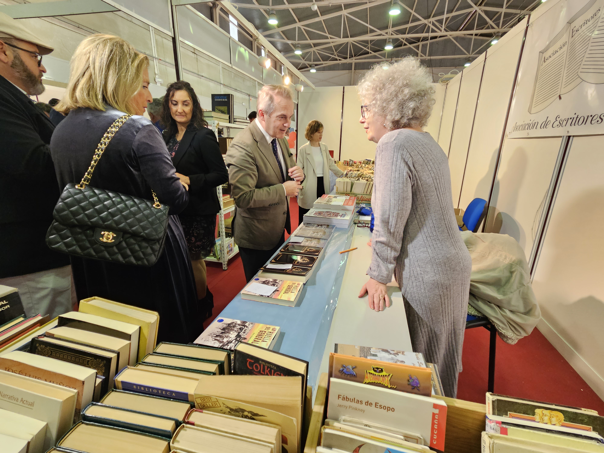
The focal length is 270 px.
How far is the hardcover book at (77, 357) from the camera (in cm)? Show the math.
Opposite edges: (33, 337), (113, 386)
Real size ≈ 19.6 cm
Size in the image = sqrt((113 - 33)^2 + (386 - 337)^2) = 94 px
Distance = focal length * real size / size in the image = 270 * 19.6 / 94 = 56.3 cm
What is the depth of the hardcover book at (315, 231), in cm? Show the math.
Opposite edges: (296, 229), (331, 232)
Real size ≈ 26.0 cm
Size in the image = sqrt((331 - 296)^2 + (232 - 229)^2) = 35 px
Distance = focal length * real size / size in the image = 270 * 26.0 / 35 = 200.6 cm
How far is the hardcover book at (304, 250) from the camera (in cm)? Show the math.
Opposite edges: (282, 247), (321, 251)
Real size ≈ 22.1 cm
Size in the image = sqrt((321 - 282)^2 + (251 - 247)^2) = 39 px
Distance = focal length * real size / size in the image = 270 * 22.1 / 39 = 153.0 cm
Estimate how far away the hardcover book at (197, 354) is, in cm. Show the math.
Opposite edges: (156, 346), (231, 364)
Real size ≈ 18.4 cm
Size in the image = sqrt((231 - 156)^2 + (364 - 346)^2) = 77 px
Distance = focal length * real size / size in the image = 270 * 18.4 / 77 = 64.5 cm
